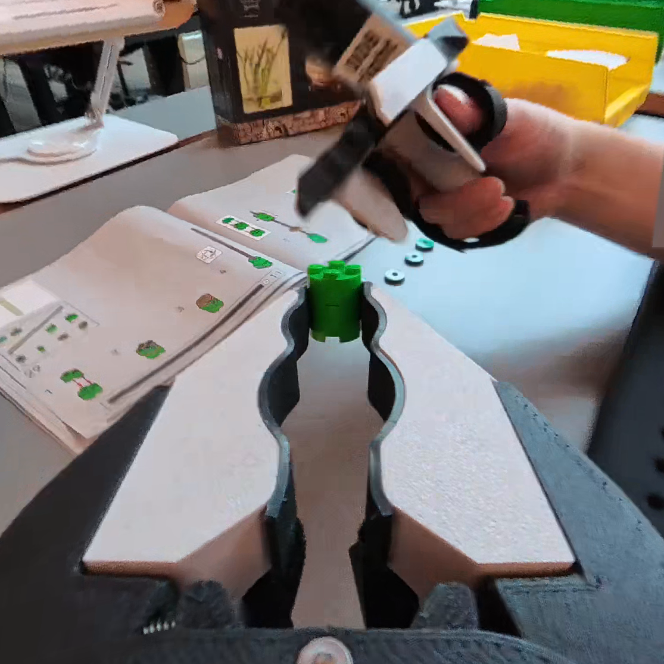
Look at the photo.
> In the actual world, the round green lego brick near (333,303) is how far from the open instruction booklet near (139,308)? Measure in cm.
~24.1 cm
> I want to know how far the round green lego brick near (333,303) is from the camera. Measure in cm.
Depth: 13.5 cm.
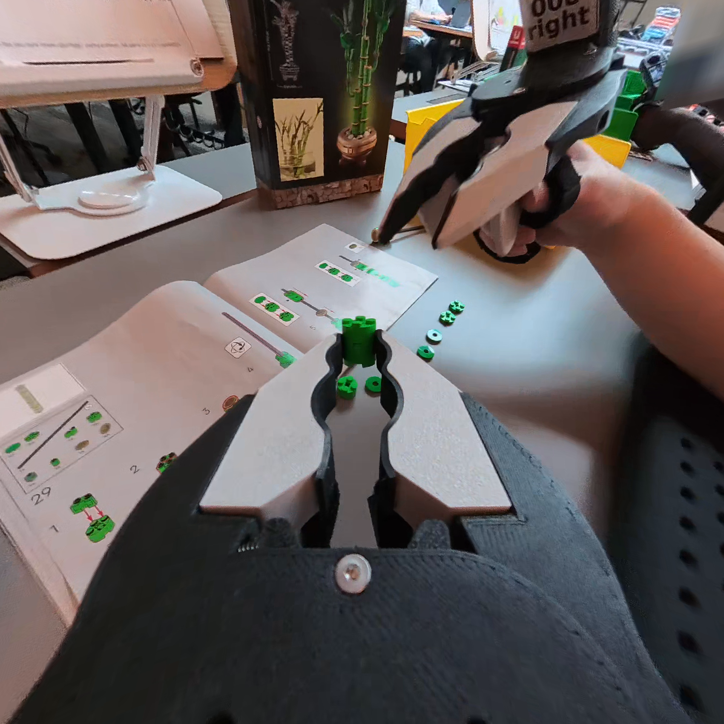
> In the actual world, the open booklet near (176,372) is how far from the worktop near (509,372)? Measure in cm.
~28.1 cm
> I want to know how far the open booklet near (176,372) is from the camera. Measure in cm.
Depth: 23.2 cm.
